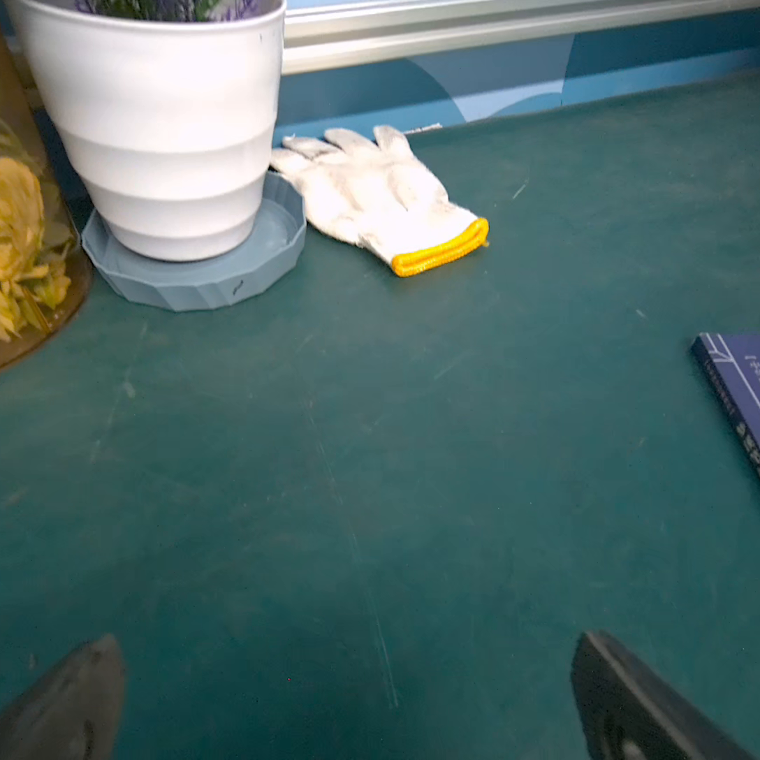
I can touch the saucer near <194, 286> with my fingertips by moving 7.9 centimetres left, 1.2 centimetres up and 16.3 centimetres forward.
